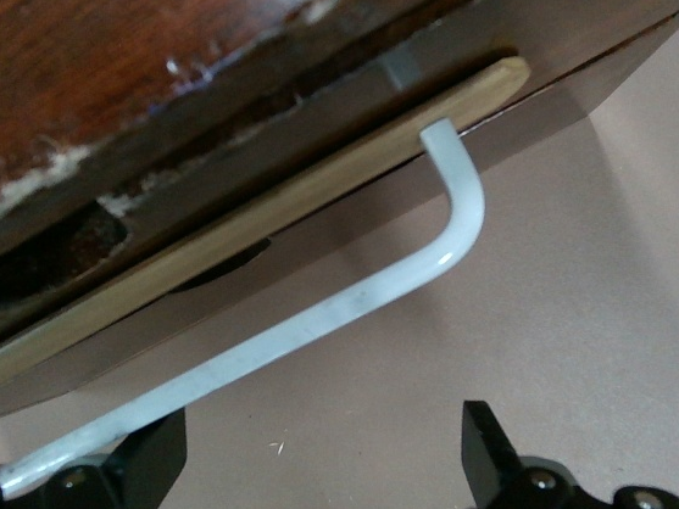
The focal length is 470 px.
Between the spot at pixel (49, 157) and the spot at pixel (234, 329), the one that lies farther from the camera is the spot at pixel (234, 329).
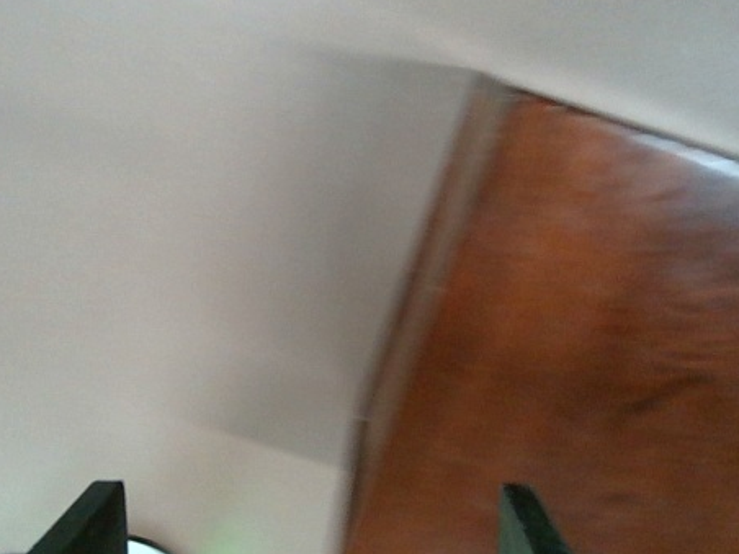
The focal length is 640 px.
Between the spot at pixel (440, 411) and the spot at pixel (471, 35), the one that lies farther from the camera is the spot at pixel (471, 35).
